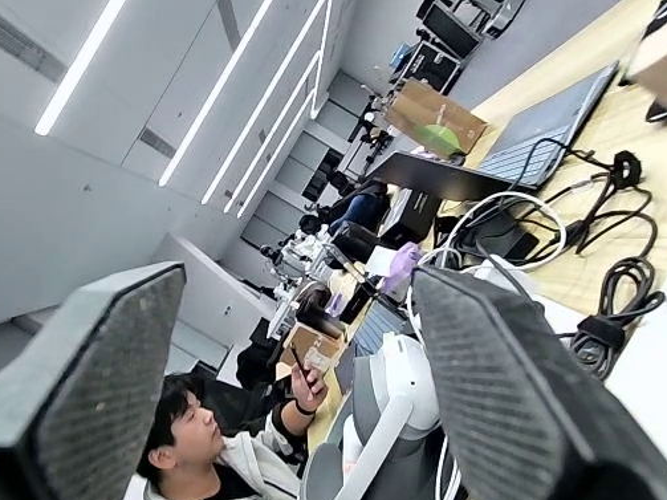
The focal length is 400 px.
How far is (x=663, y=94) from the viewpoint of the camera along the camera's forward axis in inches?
6.23

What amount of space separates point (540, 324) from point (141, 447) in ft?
0.254

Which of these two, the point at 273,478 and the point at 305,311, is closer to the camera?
the point at 273,478

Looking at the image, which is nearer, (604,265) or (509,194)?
(604,265)

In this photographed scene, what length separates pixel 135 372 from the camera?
0.073 metres

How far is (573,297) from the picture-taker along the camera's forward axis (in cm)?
49.0

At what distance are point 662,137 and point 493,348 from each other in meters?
0.590

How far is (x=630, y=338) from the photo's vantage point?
0.378 m

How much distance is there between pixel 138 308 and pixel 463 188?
836 millimetres

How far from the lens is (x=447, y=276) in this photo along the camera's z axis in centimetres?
8.9

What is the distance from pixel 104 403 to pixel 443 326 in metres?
0.066

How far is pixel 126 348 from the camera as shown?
69mm

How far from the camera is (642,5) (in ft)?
2.464

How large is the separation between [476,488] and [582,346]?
391 mm

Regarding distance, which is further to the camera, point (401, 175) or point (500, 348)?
point (401, 175)

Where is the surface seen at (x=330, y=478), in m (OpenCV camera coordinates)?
(-0.005, 0.350, 0.608)

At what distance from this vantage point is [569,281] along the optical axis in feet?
1.682

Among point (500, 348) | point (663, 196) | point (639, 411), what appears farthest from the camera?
point (663, 196)

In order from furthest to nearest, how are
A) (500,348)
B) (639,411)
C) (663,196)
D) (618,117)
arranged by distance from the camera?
(618,117)
(663,196)
(639,411)
(500,348)

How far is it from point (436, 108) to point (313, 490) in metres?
1.073

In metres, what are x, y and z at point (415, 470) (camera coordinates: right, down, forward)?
(0.102, 0.276, 0.506)

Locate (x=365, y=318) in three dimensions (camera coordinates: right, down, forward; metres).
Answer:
(0.094, 0.207, 1.211)

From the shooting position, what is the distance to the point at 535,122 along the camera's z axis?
0.886 m
